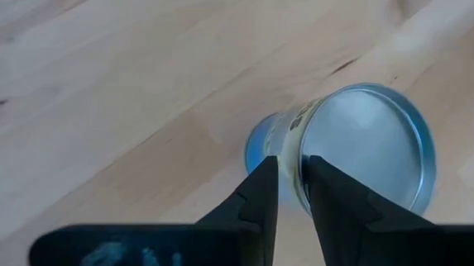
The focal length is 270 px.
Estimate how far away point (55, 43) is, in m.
0.166
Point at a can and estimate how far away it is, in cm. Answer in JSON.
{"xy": [359, 127], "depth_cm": 12.6}
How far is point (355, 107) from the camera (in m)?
0.125
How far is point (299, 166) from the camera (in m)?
0.108
